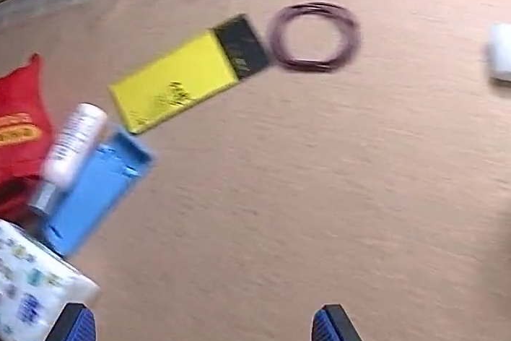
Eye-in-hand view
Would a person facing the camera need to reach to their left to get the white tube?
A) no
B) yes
A)
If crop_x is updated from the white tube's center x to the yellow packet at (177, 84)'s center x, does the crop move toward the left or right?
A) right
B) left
A)
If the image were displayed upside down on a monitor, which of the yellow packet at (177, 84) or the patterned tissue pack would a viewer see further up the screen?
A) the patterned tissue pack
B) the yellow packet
A)
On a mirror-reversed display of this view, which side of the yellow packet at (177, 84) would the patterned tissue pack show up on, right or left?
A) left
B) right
B)
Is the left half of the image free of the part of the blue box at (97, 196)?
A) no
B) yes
A)
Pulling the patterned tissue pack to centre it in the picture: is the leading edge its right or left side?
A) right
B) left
A)
